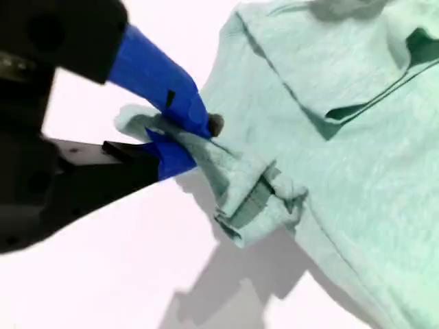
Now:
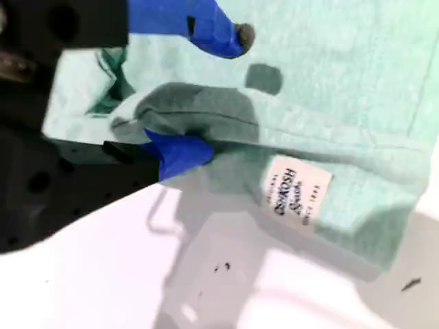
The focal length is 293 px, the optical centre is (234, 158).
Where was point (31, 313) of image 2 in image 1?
out of view
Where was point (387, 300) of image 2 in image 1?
out of view
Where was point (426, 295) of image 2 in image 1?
out of view
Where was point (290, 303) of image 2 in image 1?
out of view
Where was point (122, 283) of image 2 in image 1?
out of view
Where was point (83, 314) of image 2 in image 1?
out of view
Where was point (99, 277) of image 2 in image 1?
out of view
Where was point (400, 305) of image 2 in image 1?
out of view
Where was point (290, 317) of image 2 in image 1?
out of view
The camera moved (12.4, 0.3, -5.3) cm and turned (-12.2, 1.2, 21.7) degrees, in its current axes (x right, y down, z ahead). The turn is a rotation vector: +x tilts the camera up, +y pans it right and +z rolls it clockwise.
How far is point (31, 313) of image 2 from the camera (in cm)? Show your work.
Same point in image 1: out of view, so can't triangulate
Depth by eye ≈ 27.7 cm
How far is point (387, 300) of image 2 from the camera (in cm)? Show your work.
Same point in image 1: out of view, so can't triangulate
Depth by eye ≈ 10.2 cm
